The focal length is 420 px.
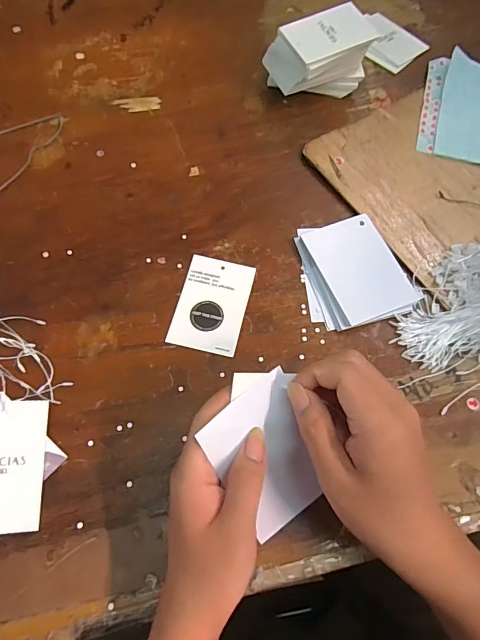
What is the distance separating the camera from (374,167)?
44.3cm

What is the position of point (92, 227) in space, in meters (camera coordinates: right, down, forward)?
(-0.144, -0.091, 0.414)

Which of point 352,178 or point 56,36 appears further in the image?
point 56,36

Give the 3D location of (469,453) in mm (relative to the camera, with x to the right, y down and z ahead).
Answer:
(181, 105, 338)

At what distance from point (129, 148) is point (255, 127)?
0.140m

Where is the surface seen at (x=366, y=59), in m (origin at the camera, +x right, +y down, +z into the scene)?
(0.156, -0.322, 0.517)

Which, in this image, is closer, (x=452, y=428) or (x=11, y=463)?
(x=11, y=463)

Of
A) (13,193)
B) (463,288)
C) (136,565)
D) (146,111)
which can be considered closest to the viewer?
(136,565)

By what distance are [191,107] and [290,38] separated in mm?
127

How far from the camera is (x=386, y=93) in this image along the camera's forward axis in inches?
19.47

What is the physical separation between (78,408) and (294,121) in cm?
37.4

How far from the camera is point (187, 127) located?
18.34 inches

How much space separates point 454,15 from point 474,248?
0.397 m

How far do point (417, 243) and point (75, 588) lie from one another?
39.8 cm

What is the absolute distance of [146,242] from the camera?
0.408 meters

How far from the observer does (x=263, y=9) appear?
21.80 inches

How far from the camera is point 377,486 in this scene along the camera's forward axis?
236 millimetres

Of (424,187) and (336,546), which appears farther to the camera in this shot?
(424,187)

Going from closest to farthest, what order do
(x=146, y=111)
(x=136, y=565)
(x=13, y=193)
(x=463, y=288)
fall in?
(x=136, y=565)
(x=463, y=288)
(x=13, y=193)
(x=146, y=111)

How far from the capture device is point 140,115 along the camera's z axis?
1.553 feet

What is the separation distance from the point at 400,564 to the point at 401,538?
0.055 feet

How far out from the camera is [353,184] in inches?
16.98

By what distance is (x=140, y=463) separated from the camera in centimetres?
33.0
